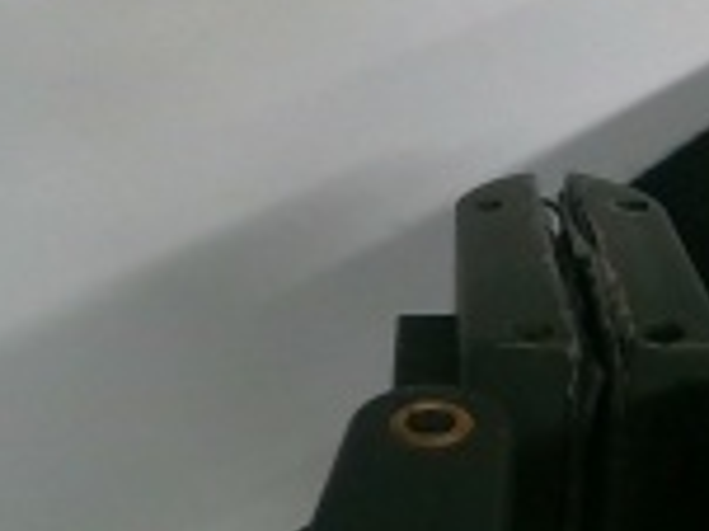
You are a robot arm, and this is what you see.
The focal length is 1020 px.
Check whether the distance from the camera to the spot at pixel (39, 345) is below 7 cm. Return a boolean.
false
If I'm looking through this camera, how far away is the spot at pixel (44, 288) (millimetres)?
around 134 mm
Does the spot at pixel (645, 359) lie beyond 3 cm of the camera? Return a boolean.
true
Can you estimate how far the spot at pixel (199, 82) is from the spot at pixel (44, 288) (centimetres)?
around 3.5 cm
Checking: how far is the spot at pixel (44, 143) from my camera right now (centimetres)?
around 14.0 cm
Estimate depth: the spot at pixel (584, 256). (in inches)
around 3.7 in
